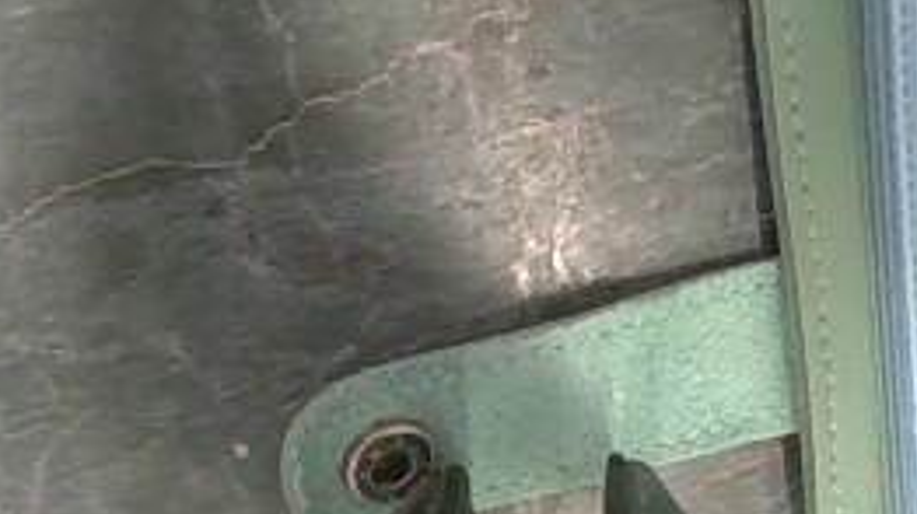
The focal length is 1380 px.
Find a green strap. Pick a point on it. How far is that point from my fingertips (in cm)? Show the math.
Where the fingertips would meet: at (530, 507), depth ≈ 14.9 cm
Green strap: at (680, 372), depth ≈ 15.3 cm
Forward = object depth − fingertip depth = 15.3 − 14.9 = 0.4 cm
Right of the fingertips ≈ 1.7 cm
Down from the fingertips ≈ -1.4 cm
Straight-line distance = √(forward² + right² + down²) = √(0.4² + 1.7² + (-1.4)²) = 2.2 cm
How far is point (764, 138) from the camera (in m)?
0.146
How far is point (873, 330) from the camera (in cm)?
15.5
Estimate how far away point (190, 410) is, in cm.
14.0
